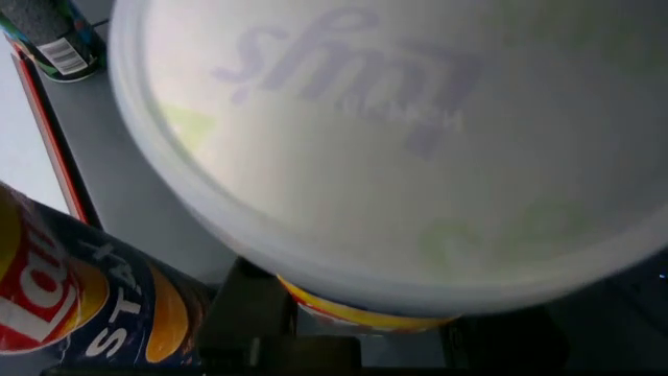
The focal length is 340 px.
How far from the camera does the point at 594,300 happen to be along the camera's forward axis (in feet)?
0.787

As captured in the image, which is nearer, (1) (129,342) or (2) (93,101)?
(1) (129,342)

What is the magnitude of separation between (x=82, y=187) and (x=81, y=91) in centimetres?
11.8

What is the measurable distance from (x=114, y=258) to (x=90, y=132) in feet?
0.822

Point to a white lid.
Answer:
(386, 136)

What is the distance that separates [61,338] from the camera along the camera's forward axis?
0.316ft

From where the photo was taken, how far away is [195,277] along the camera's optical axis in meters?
0.250

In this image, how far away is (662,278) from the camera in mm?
216

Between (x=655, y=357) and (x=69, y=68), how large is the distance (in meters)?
0.542

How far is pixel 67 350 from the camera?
10.0 centimetres

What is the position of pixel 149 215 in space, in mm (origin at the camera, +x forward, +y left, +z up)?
(274, 146, -23)

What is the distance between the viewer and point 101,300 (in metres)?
0.109

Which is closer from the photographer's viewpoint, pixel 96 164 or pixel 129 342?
pixel 129 342

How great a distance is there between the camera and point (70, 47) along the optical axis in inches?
12.85

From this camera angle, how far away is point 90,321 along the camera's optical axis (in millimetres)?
104

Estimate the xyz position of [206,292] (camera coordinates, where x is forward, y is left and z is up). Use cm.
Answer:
(21.5, 7.9, -6.7)

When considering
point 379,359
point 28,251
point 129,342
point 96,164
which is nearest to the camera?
point 28,251

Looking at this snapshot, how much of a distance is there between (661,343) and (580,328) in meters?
0.052
